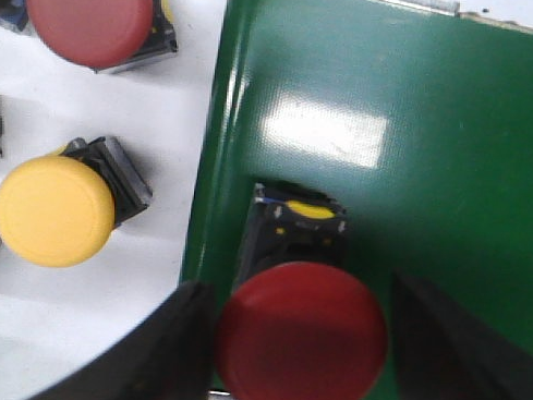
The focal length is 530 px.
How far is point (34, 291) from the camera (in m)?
0.26
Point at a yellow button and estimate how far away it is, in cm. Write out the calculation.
Position in the image: (55, 204)
Endpoints: (55, 156), (55, 266)
Size in the image = 266 - 156 = 110 px
True size ~ 3.7 cm
Depth = focal length * true size / size in the image = 530 * 3.7 / 110 = 17.8 cm
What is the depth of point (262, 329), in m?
0.12
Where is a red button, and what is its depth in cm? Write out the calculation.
Position in the image: (302, 339)
Endpoints: (217, 343), (386, 343)
Size in the image = 386 - 217 = 169 px
True size ~ 3.8 cm
Depth = focal length * true size / size in the image = 530 * 3.8 / 169 = 11.9 cm
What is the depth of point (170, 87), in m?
0.25
